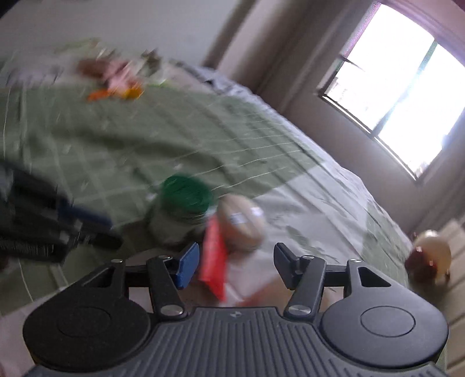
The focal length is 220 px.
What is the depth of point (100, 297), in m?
0.055
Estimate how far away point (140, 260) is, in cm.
23.2
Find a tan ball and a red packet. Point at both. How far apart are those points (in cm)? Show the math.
Tan ball: at (241, 219), depth ≈ 32.1 cm
Red packet: at (212, 274), depth ≈ 22.5 cm
Offset across the image ≈ 6.1 cm
Depth offset = 32.1 − 22.5 = 9.6 cm
Distance = √(offset across the image² + depth offset²) = √(6.1² + 9.6²) = 11.4 cm
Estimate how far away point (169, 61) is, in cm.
109.4
